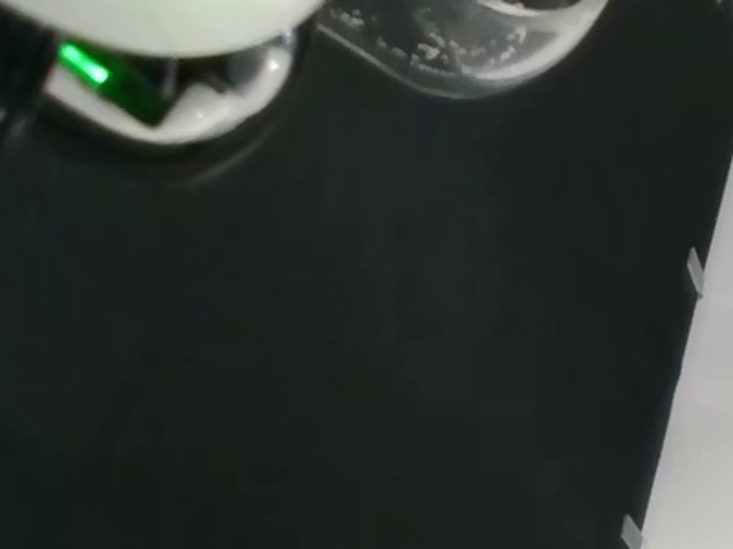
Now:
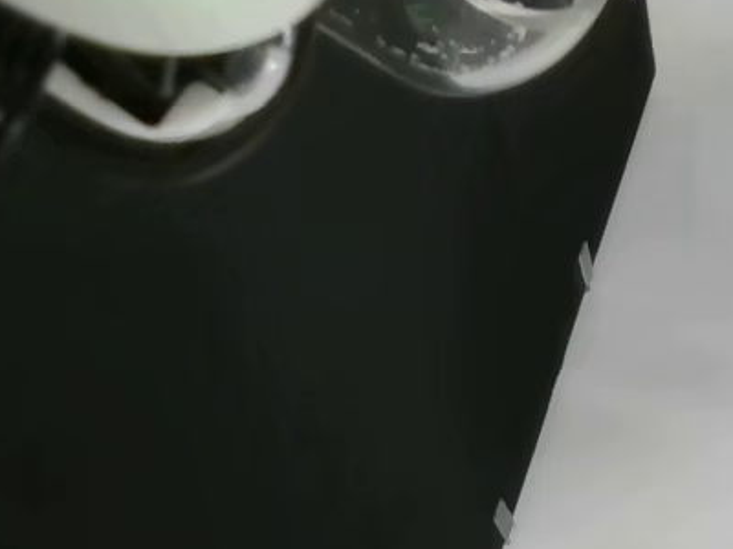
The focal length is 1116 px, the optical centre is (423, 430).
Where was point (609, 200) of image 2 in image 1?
[714, 205]
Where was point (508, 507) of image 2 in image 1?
[635, 523]
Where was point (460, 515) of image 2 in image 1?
[585, 532]
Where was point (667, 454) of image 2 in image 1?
out of view
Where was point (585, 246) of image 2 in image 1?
[693, 252]
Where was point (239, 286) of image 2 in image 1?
[338, 311]
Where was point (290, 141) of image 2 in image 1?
[378, 167]
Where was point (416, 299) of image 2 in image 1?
[520, 315]
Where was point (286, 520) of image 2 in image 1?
[405, 542]
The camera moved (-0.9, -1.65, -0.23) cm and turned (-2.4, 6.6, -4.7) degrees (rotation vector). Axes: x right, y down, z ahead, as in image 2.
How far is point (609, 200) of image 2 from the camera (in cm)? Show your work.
In image 1: (714, 205)
Lens distortion: small
Corrected for the turn = (714, 205) rotated by (2.4, -6.6, 4.7) degrees = (601, 181)
Shift in y = 181 - 200 = -19 px
Pixels from centre = 181 - 430 = -249 px
Depth = (focal length * move down - pixels from centre * move ahead) / shift = (1116 * (-1.65) - (-249) * (-0.23)) / (-19) = (-1841.4 - 57.27) / (-19) = -1898.67 / (-19) = 99.9 cm
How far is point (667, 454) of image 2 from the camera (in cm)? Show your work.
In image 1: out of view, so can't triangulate
Estimated depth: about 83.5 cm
